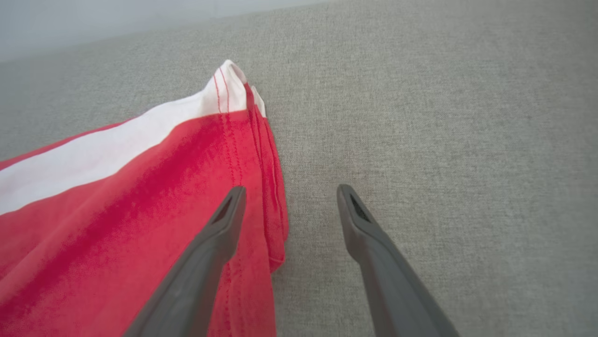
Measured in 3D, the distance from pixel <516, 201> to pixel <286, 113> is 14.4 cm.
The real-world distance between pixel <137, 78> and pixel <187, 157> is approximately 12.5 cm.
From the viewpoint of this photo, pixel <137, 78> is 20.1 cm away.
